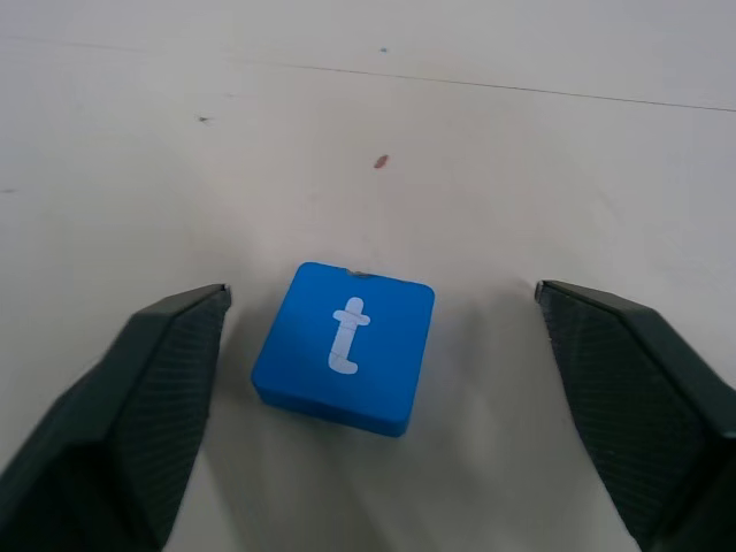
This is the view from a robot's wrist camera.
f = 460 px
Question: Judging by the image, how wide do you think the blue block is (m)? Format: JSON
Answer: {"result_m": 0.031}

